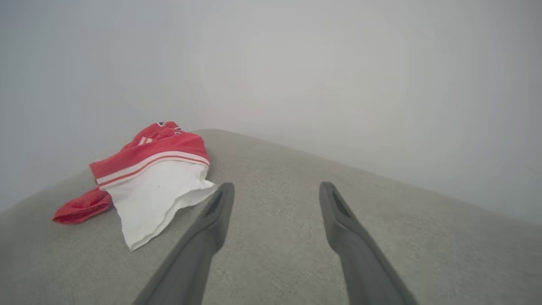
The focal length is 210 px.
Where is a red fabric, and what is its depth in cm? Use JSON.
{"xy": [89, 204], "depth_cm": 29.1}
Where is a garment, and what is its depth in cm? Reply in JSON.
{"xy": [149, 177], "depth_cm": 30.2}
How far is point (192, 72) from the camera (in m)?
0.762
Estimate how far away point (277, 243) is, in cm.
22.8
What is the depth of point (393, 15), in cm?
38.2
